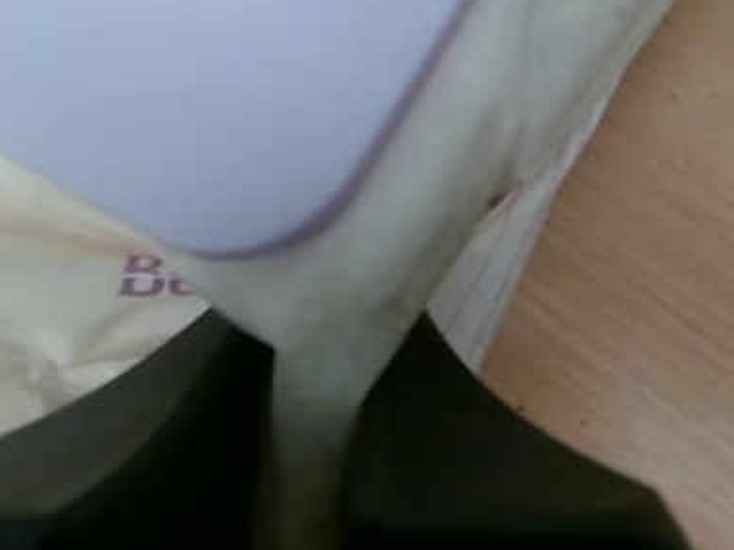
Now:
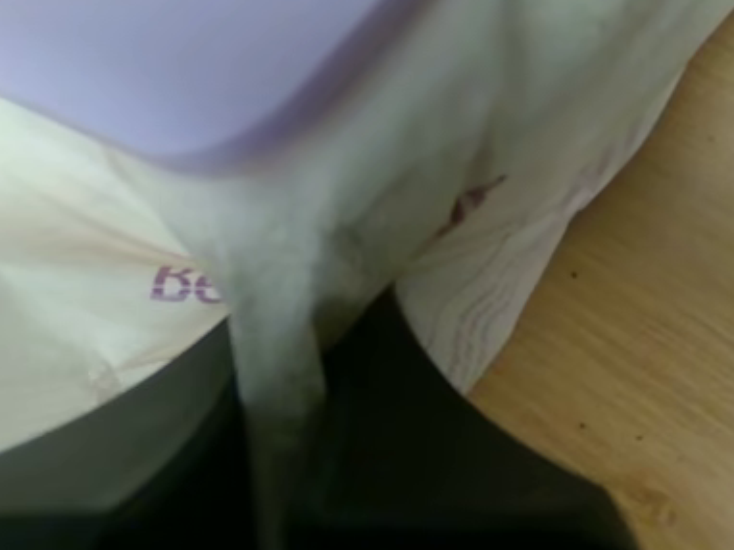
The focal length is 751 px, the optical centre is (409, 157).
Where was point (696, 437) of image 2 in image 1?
[645, 423]
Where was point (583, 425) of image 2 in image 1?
[522, 408]
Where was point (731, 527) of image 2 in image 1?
[678, 521]
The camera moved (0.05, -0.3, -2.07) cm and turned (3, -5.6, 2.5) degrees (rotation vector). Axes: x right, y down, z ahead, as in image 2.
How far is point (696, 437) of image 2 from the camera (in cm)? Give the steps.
In image 1: (645, 423)
Lens distortion: small
With the camera's turn undone = (645, 423) rotated by (-3, 5.6, -2.5) degrees = (747, 466)
Parallax in x = 747 - 696 = 51 px
Pixels from centre = 747 - 409 = 338 px
Depth = (focal length * move right - pixels from centre * move ahead) / parallax = (751 * 0.05 - 338 * (-2.07)) / 51 = (37.55 - (-699.66)) / 51 = 737.21 / 51 = 14.5 cm
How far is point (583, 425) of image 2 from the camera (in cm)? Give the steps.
In image 1: (522, 408)
Lens distortion: small
With the camera's turn undone = (522, 408) rotated by (-3, 5.6, -2.5) degrees = (614, 451)
Parallax in x = 614 - 583 = 31 px
Pixels from centre = 614 - 409 = 205 px
Depth = (focal length * move right - pixels from centre * move ahead) / parallax = (751 * 0.05 - 205 * (-2.07)) / 31 = (37.55 - (-424.35)) / 31 = 461.9 / 31 = 14.9 cm
